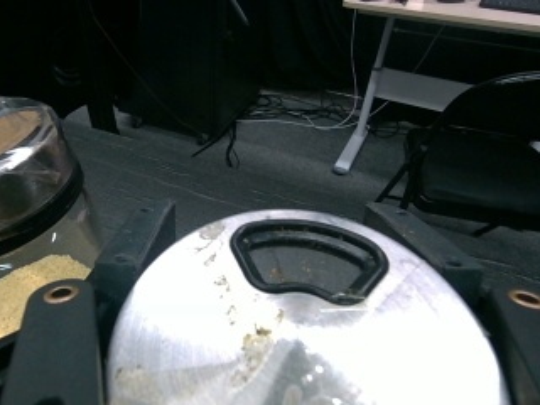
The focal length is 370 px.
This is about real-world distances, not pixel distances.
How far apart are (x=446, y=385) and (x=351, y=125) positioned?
219.6 centimetres

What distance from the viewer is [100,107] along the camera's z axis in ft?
4.906

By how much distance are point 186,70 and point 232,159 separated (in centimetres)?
46.4

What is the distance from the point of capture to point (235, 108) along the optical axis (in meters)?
1.949

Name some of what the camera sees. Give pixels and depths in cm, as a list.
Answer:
- metal lid [301,321]: 6.2 cm

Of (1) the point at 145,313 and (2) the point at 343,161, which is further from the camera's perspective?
(2) the point at 343,161

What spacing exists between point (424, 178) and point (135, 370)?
3.583 ft

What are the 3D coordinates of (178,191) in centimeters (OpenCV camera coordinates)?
(-6.3, -0.7, 24.6)

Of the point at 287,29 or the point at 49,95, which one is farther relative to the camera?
the point at 287,29

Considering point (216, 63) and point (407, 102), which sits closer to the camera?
point (216, 63)

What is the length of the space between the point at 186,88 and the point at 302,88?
0.869 metres

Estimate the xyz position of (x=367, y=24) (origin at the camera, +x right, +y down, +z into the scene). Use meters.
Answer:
(0.471, -0.874, 1.841)

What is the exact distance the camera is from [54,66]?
4.807 feet

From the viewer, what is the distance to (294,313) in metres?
0.063

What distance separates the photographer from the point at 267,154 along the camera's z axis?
73.34 inches

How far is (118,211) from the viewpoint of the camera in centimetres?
22.4

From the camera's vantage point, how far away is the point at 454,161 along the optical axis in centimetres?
112.9

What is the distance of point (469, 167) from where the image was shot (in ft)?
3.627
